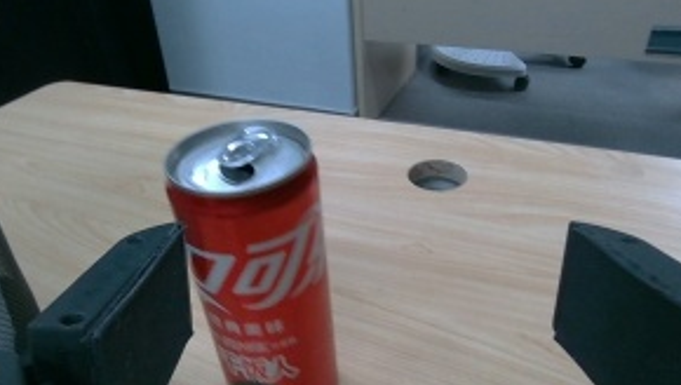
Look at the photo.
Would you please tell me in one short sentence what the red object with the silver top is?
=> It is a drink can with white Chinese lettering.
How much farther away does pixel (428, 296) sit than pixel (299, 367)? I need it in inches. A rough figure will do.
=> 4
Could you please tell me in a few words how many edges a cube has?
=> It has twelve edges.
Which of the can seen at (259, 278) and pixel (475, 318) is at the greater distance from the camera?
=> pixel (475, 318)
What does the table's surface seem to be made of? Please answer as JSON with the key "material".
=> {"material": "wood or wood-effect laminate"}
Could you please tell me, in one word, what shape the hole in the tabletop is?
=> Round
